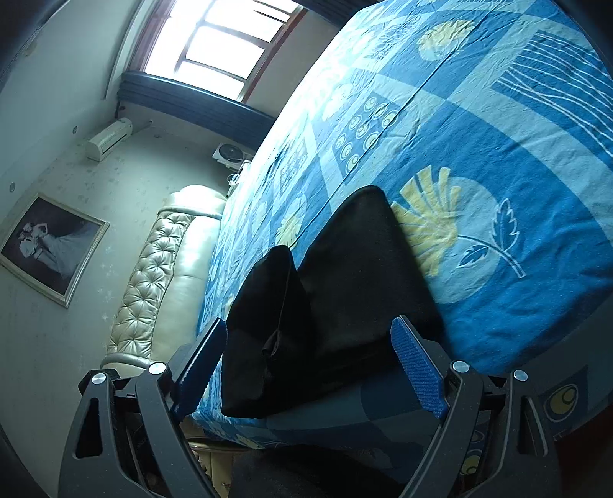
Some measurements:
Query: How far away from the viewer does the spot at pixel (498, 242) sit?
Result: 11.8 cm
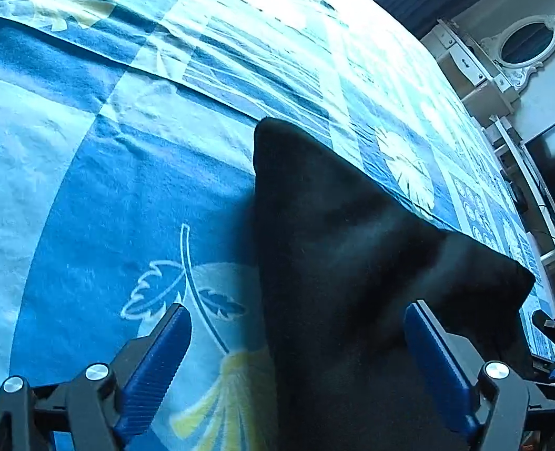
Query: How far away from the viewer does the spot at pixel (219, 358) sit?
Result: 13.9 cm
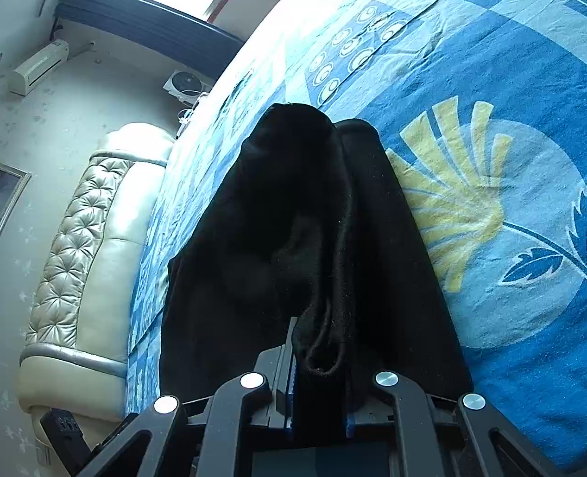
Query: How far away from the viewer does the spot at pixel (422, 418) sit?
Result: 5.5 cm
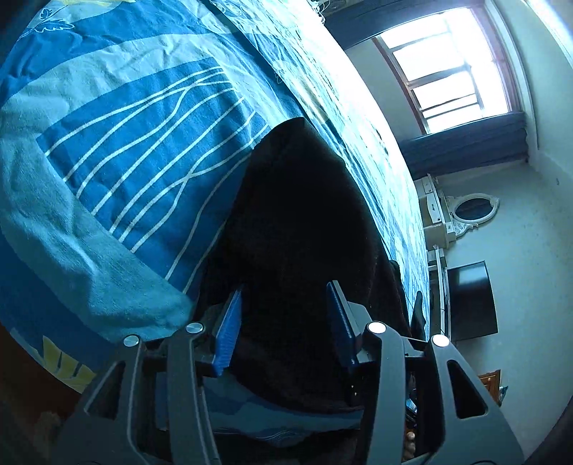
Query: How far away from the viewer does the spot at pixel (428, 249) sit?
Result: 229.8 cm
